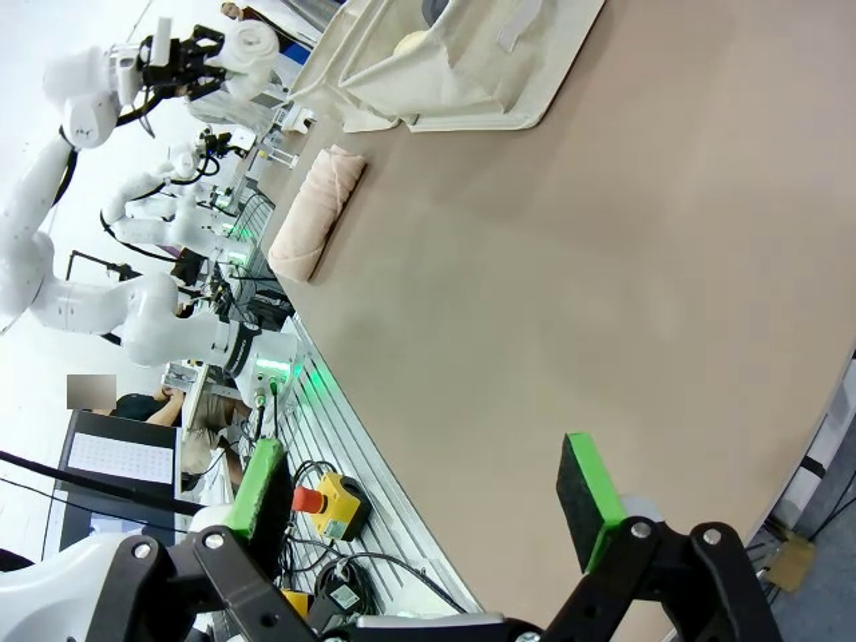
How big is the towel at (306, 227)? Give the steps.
Actual size ≈ 21.3 cm
Opposite edges: (283, 276), (345, 151)
Size in pixels = √((345 − 283)² + (276 − 151)²) = 140 px
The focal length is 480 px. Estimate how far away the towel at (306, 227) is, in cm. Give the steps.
Depth = focal length × actual size ÷ size in pixels = 480 × 21.3 ÷ 140 = 73.0 cm
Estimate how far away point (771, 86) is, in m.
0.218
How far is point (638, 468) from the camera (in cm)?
23.3
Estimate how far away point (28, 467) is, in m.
0.528
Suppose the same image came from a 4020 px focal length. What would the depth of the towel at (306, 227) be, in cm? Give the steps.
Depth = focal length × actual size ÷ size in pixels = 4020 × 21.3 ÷ 140 = 611.6 cm
